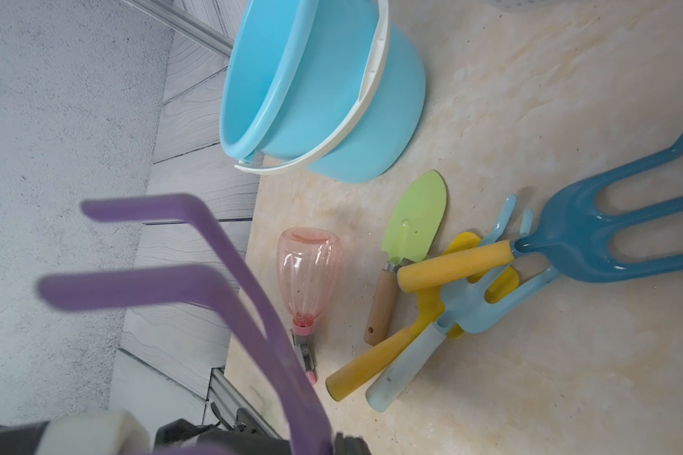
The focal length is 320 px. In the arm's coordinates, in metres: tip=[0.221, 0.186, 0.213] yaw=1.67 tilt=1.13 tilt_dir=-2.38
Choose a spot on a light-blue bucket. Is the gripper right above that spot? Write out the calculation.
Light-blue bucket: pixel (308, 34)
Going straight down, the gripper lands at: (572, 411)
Offset right in the picture ≈ -0.059 m
Offset up in the picture ≈ 0.237 m
Picture right, in the arm's axes = (cos(yaw), sin(yaw)) = (cos(1.67), sin(1.67)) = (-0.099, 0.995)
Picture up, in the arm's axes = (-sin(yaw), cos(yaw)) = (-0.995, -0.099)
Move = offset right × picture right + offset up × picture up = -0.059 × (-0.099, 0.995) + 0.237 × (-0.995, -0.099) = (-0.230, -0.082) m
Goal = tip + move = (0.221, 0.186) + (-0.230, -0.082) = (-0.009, 0.104) m
Length of the move = √((-0.230)² + (-0.082)²) = 0.244 m
Lined up (within 0.02 m)? 0.244 ≥ 0.02, so no
